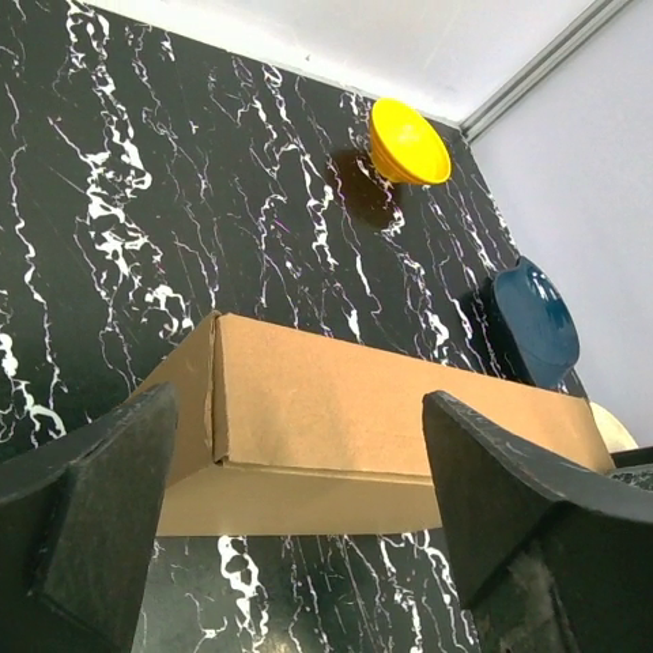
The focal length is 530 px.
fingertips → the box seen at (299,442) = 0.050 metres
